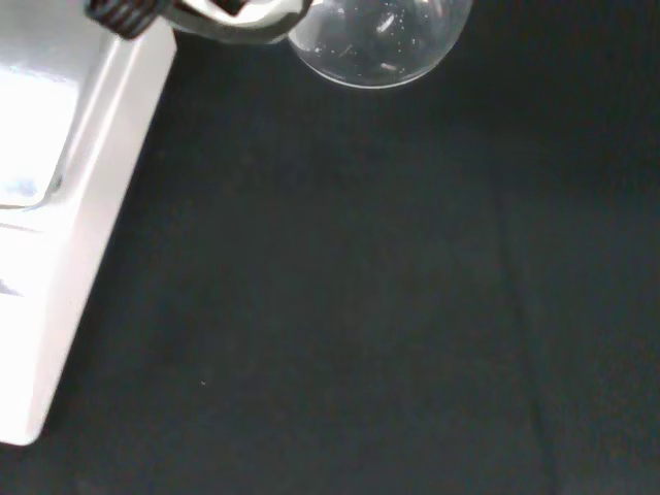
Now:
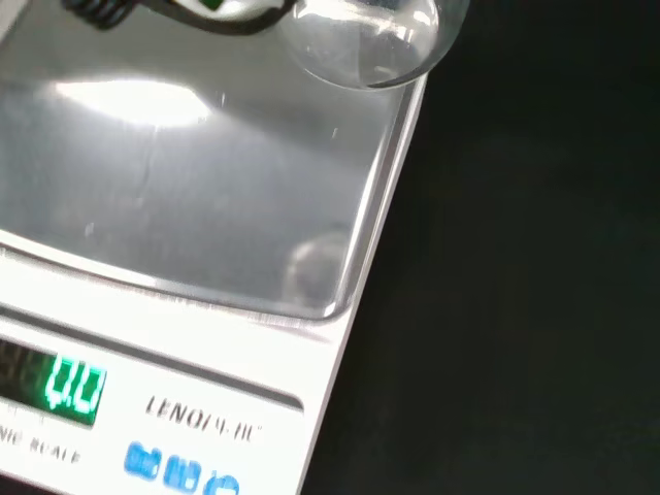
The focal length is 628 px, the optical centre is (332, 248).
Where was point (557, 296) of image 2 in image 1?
[297, 195]
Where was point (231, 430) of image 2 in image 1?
out of view
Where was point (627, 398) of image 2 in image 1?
[356, 272]
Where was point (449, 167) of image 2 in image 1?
[202, 93]
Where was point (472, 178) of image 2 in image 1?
[223, 102]
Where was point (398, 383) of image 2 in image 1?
[153, 280]
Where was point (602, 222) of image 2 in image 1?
[337, 130]
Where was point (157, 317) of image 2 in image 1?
out of view
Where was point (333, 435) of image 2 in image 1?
[91, 330]
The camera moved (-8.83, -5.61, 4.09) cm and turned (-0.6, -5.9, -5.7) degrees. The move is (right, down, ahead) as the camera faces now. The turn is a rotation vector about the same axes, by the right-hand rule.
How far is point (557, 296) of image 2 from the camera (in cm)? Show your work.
In image 1: (297, 195)
Lens distortion: small
With the camera's turn undone = (297, 195) rotated by (0.6, 5.9, 5.7) degrees = (367, 188)
Parallax in x = 367 - 557 = -190 px
Pixels from centre = 367 - 332 = 35 px
Depth = (focal length * move right - pixels from centre * move ahead) / parallax = (628 * (-8.83) - 35 * 4.09) / (-190) = (-5545.24 - 143.15) / (-190) = -5688.39 / (-190) = 29.9 cm
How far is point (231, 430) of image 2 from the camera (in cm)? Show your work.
In image 1: out of view, so can't triangulate
Estimated depth ≈ 24.0 cm
